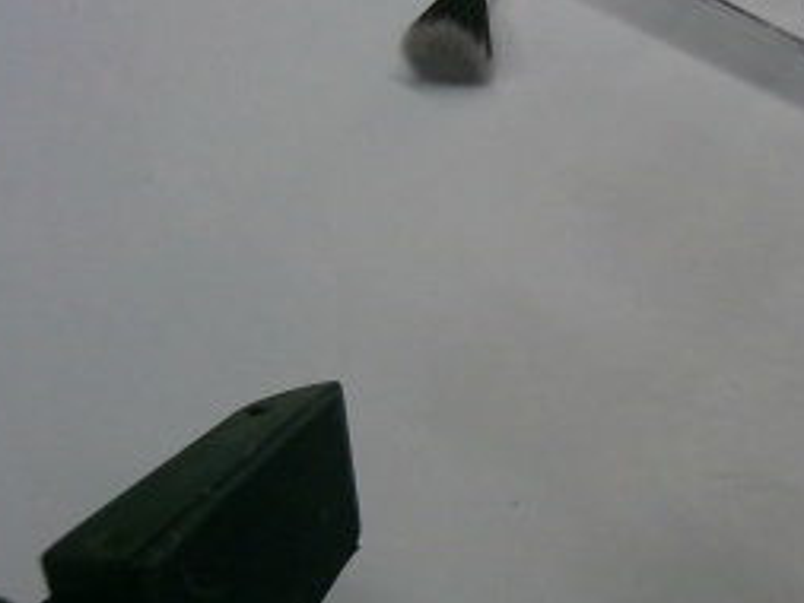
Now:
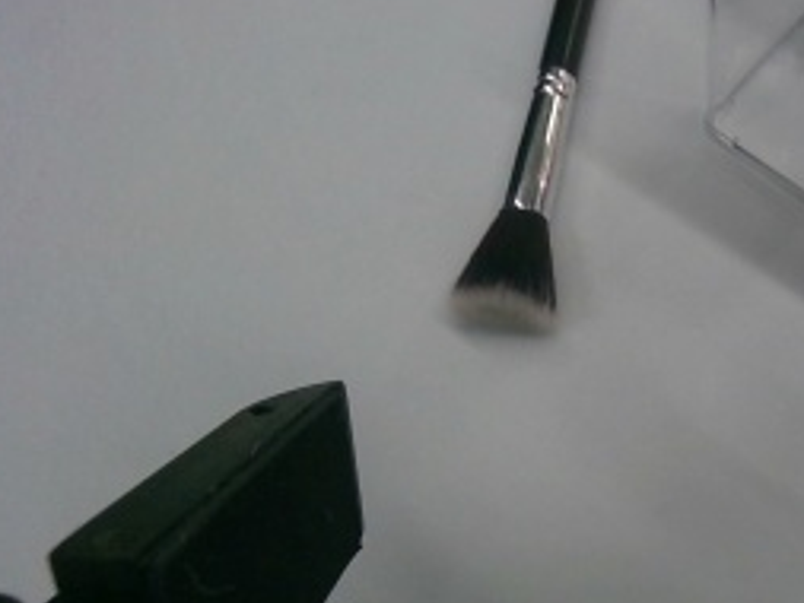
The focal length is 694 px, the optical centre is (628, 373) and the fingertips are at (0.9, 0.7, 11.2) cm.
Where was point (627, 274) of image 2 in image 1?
[551, 41]
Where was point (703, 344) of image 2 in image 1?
[612, 86]
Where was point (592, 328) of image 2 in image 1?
[523, 82]
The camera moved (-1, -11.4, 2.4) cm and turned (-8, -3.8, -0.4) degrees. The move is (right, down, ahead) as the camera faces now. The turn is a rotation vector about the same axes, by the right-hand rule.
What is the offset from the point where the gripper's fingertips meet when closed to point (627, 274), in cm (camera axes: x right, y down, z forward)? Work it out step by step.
In image 1: (551, 41)
Lens distortion: small
Corrected for the turn = (551, 41) rotated by (8, 3.8, 0.4) degrees = (596, -86)
Shift in y = -86 - 274 = -360 px
Pixels from centre = -86 - 373 = -459 px
Depth = (focal length * move down - pixels from centre * move ahead) / shift = (694 * (-11.4) - (-459) * 2.4) / (-360) = (-7911.6 - (-1101.6)) / (-360) = -6810 / (-360) = 18.9 cm
Right of the camera = (x - centre x) * depth / focal length = (627 - 628) * 18.9 / 694 = 0.0 cm
Down from the camera = (y - centre y) * depth / focal length = (274 - 373) * 18.9 / 694 = -2.7 cm
From the fingertips = (right, down, depth) - fingertips = (0.0, -2.7, 18.9) - (0.9, 0.7, 11.2) = (-0.9, -3.4, 7.7) cm
Would the fingertips close on that exact spot? no
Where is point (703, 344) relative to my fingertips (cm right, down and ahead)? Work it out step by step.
In image 1: (612, 86)
Lens distortion: small
Corrected for the turn = (612, 86) rotated by (8, 3.8, 0.4) degrees = (661, -36)
Shift in y = -36 - 344 = -380 px
Pixels from centre = -36 - 373 = -409 px
Depth = (focal length * move down - pixels from centre * move ahead) / shift = (694 * (-11.4) - (-409) * 2.4) / (-380) = (-7911.6 - (-981.6)) / (-380) = -6930 / (-380) = 18.2 cm
Right of the camera = (x - centre x) * depth / focal length = (703 - 628) * 18.2 / 694 = 2.0 cm
Down from the camera = (y - centre y) * depth / focal length = (344 - 373) * 18.2 / 694 = -0.8 cm
From the fingertips = (right, down, depth) - fingertips = (2.0, -0.8, 18.2) - (0.9, 0.7, 11.2) = (1.1, -1.5, 7.0) cm
Would the fingertips close on that exact spot? no
